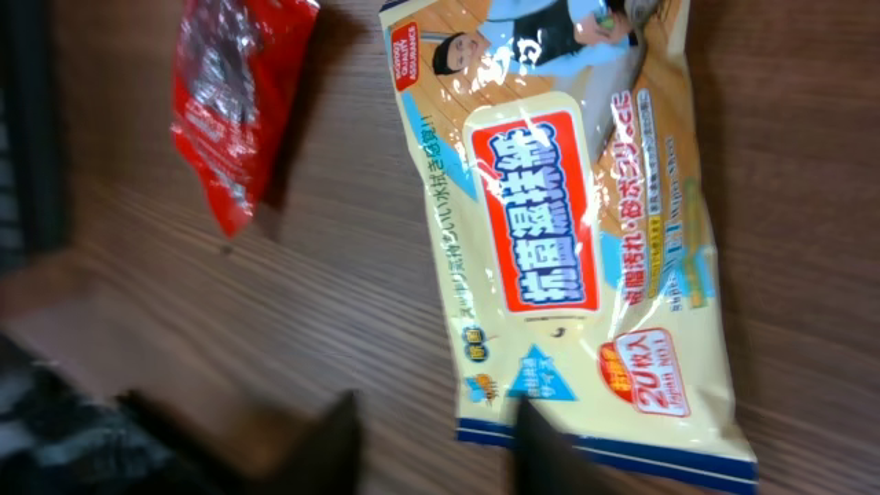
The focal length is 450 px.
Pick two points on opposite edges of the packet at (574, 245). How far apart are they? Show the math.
True span ≈ 11.9 cm
Opposite edges: (436, 266), (709, 226)
Span in pixels = sqrt((709 - 436)^2 + (266 - 226)^2) = 276 px
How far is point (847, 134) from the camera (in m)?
0.158
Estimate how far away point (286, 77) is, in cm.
26.2
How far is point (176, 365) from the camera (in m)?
0.413
